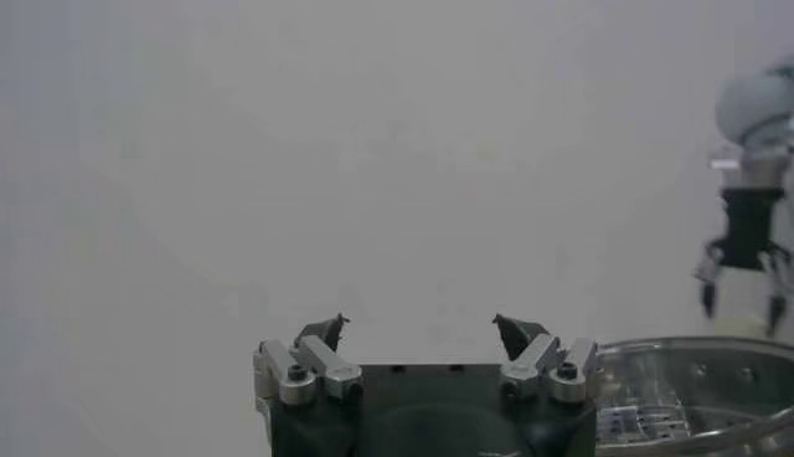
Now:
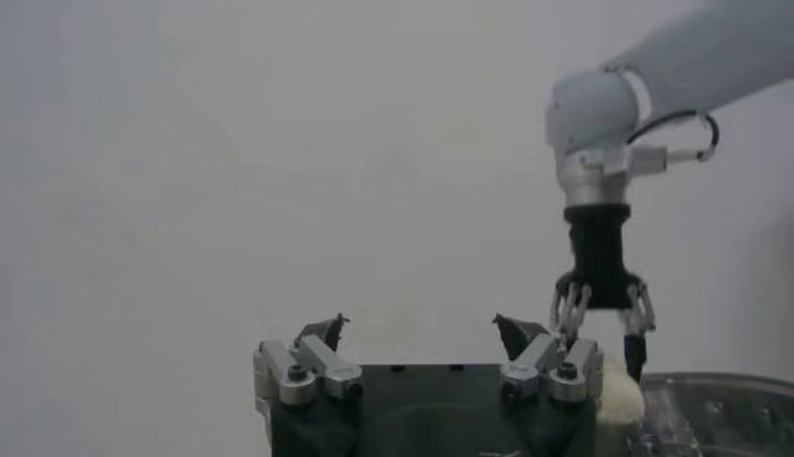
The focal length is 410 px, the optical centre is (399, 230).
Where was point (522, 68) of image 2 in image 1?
[513, 42]
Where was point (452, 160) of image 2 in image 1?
[442, 136]
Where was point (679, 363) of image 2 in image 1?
[665, 335]
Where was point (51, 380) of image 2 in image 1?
[39, 359]
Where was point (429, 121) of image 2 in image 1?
[419, 95]
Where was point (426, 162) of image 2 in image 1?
[416, 137]
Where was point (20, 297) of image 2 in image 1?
[3, 276]
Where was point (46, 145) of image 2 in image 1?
[24, 120]
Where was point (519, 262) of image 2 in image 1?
[509, 237]
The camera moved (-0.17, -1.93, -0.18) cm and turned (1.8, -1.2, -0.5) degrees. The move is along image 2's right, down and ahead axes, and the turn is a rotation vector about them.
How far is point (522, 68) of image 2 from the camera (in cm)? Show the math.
Match in image 1: (513, 42)
Lens distortion: small
Without the rotation = (513, 42) rotated by (-1.8, 1.2, 0.5) degrees = (522, 57)
Disparity in y = 57 - 68 = -11 px
Pixels from centre = 57 - 230 = -173 px
Depth = (focal length × move down - pixels from centre × move ahead) / disparity = (410 × (-1.93) - (-173) × (-0.18)) / (-11) = (-791.3 - 31.14) / (-11) = -822.44 / (-11) = 74.8 cm
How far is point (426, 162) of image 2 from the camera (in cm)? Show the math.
Match in image 1: (416, 137)
Lens distortion: small
Without the rotation = (416, 137) rotated by (-1.8, 1.2, 0.5) degrees = (425, 151)
Disparity in y = 151 - 162 = -11 px
Pixels from centre = 151 - 230 = -79 px
Depth = (focal length × move down - pixels from centre × move ahead) / disparity = (410 × (-1.93) - (-79) × (-0.18)) / (-11) = (-791.3 - 14.22) / (-11) = -805.52 / (-11) = 73.2 cm
